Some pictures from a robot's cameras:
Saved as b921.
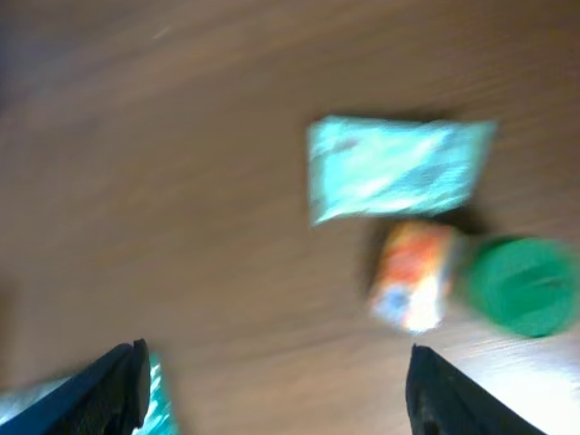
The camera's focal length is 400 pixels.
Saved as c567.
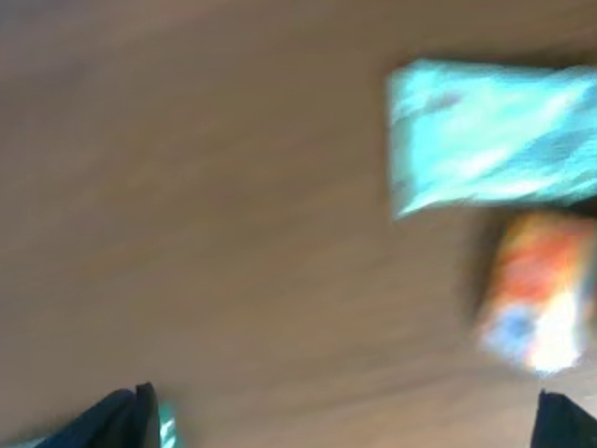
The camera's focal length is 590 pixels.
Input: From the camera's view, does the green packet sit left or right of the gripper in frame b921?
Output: right
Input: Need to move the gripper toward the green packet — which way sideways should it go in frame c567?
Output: right
